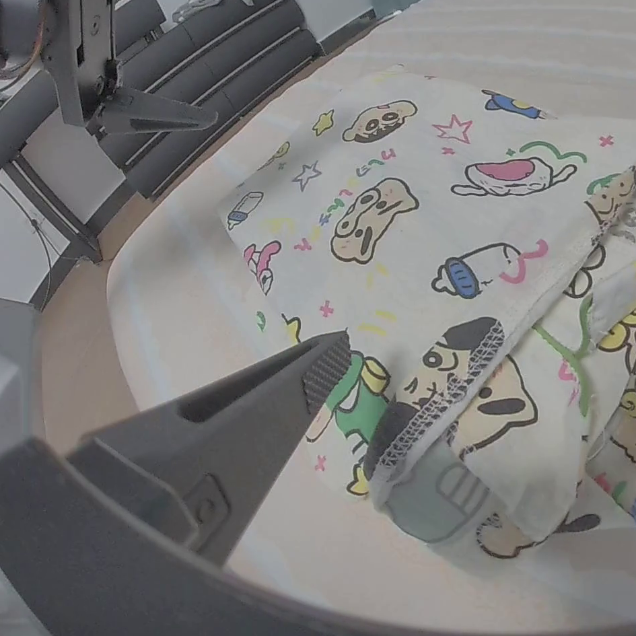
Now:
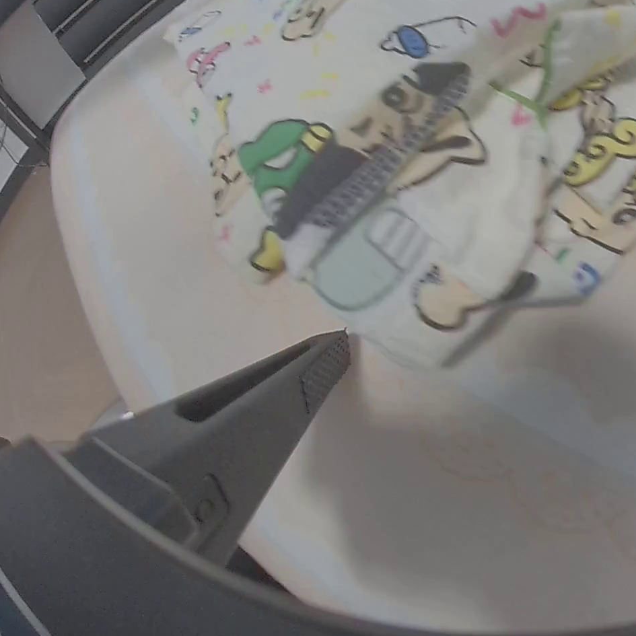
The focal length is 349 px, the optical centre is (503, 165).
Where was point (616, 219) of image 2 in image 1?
out of view
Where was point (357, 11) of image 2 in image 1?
[403, 238]
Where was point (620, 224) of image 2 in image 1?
out of view
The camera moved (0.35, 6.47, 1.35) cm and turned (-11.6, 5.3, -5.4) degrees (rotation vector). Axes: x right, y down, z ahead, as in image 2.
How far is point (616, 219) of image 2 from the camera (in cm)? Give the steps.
In image 1: out of view, so can't triangulate
Estimated depth ≈ 10.9 cm
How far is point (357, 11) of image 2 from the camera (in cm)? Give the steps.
In image 1: (403, 238)
Lens distortion: too large to triangulate
Estimated depth ≈ 13.0 cm
